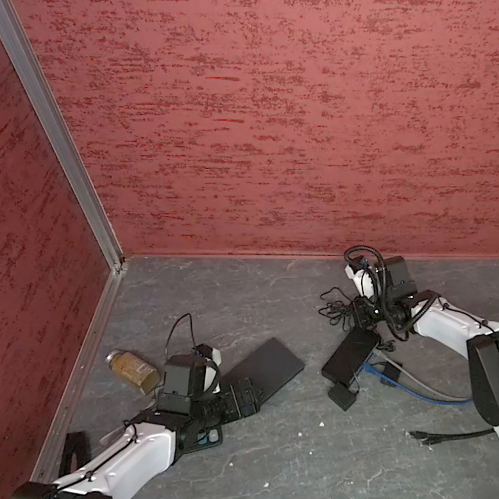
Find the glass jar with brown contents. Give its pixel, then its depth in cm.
(140, 374), 95.7 cm
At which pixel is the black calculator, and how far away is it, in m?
(210, 434), 0.907 m
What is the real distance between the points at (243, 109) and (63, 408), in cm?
74.7
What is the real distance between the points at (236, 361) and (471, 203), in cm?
67.8
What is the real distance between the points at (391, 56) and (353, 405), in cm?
68.2
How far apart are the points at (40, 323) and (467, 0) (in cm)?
101.0
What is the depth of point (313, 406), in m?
0.97
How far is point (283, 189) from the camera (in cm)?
110.5
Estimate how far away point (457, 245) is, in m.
1.24
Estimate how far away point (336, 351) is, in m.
1.02
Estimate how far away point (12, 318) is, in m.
0.86
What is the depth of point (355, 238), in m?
1.23
